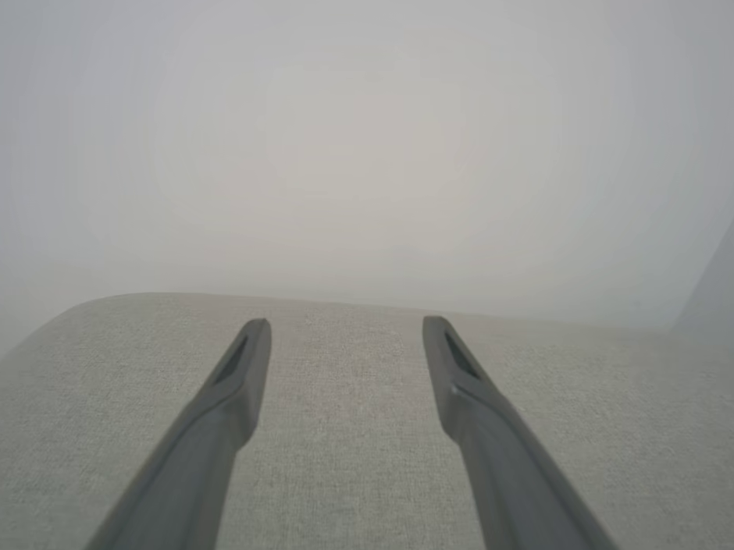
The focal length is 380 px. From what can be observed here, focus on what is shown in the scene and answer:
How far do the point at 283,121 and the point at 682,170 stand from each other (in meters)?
0.562

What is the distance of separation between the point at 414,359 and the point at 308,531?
16.3cm

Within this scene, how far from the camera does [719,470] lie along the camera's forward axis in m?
0.262

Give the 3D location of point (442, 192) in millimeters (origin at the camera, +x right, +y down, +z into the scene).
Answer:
(106, -118, 547)

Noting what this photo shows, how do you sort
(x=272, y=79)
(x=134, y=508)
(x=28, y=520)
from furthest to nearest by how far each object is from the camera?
(x=272, y=79)
(x=28, y=520)
(x=134, y=508)

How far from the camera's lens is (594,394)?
31.6 cm

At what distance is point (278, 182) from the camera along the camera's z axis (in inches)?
20.92

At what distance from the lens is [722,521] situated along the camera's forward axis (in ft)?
0.761

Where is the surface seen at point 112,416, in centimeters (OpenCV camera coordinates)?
(-18.3, 10.2, 26.7)

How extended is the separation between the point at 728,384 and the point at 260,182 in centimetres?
55.7

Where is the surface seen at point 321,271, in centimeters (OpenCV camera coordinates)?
(-7.2, -0.5, 60.1)

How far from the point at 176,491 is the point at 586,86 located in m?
0.601

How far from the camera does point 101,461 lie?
23.6cm

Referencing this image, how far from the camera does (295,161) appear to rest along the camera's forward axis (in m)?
0.519

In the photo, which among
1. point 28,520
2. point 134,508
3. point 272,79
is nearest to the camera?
point 134,508

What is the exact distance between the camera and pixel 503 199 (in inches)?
21.85

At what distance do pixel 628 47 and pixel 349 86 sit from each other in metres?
0.353

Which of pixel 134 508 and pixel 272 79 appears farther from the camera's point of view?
pixel 272 79

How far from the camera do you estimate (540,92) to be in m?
0.494

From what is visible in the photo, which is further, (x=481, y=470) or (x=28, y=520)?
(x=28, y=520)

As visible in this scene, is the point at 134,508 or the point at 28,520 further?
the point at 28,520

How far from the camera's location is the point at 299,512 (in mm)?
221

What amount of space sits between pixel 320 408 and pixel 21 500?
0.187 metres
